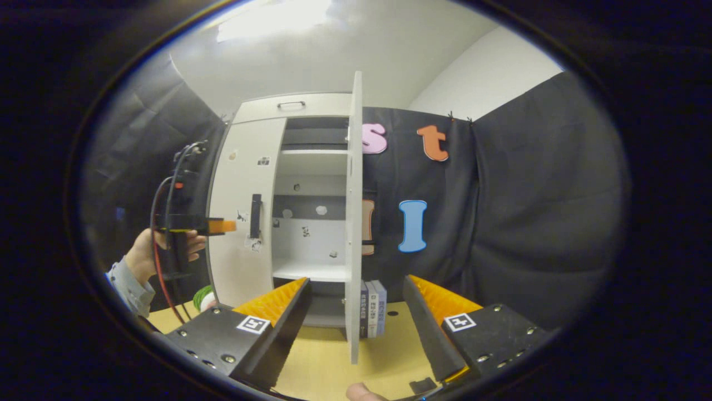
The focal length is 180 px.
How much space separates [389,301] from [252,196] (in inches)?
36.69

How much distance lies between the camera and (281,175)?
780 mm

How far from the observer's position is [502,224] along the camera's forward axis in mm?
697

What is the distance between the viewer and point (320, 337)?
505 mm

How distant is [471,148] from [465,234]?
1.966ft

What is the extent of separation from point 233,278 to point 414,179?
93.0cm

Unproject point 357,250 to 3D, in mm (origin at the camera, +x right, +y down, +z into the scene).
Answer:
(0, 78, 263)

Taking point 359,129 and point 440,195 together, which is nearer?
point 359,129

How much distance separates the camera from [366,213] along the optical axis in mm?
884

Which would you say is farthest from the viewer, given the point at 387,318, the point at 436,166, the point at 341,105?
the point at 436,166

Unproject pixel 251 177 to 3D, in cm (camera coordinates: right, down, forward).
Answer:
(-30.5, -8.8, 44.6)

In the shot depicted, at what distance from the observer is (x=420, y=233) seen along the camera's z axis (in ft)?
2.917

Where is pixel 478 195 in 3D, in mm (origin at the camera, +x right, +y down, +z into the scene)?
(722, -65, 881)

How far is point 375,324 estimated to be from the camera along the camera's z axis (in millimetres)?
555

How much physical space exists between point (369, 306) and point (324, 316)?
0.679ft

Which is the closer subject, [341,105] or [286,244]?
[341,105]

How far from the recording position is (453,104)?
3.561 ft

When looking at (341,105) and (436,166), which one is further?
(436,166)

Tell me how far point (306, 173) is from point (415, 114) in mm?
810

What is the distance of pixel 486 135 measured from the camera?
2.630 ft

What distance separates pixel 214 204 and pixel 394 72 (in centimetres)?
195.4

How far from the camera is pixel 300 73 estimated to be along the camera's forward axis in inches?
49.89

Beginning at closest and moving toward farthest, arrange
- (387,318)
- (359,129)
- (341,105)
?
(359,129), (341,105), (387,318)
